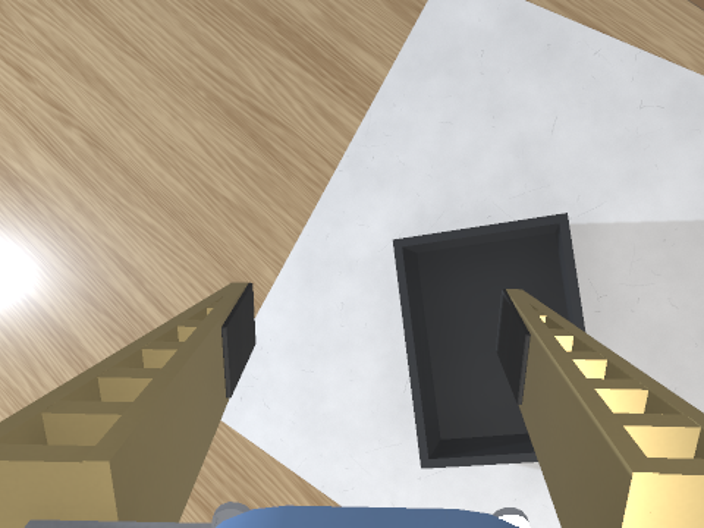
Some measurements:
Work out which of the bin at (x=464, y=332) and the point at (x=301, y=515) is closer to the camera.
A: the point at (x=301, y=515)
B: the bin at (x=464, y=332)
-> A: the point at (x=301, y=515)
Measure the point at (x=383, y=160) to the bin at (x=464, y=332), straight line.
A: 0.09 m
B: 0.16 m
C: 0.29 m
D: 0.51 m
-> B: 0.16 m
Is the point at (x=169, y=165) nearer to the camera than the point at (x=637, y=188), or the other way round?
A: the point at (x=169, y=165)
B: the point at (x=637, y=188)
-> B: the point at (x=637, y=188)
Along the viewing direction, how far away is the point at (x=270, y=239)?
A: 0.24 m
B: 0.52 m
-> B: 0.52 m
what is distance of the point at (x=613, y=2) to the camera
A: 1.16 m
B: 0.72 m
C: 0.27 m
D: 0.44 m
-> D: 0.44 m
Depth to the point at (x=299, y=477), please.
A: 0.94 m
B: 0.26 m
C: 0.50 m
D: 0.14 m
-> C: 0.50 m
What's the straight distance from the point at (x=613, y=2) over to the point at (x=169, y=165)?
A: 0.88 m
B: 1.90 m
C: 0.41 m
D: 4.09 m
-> C: 0.41 m
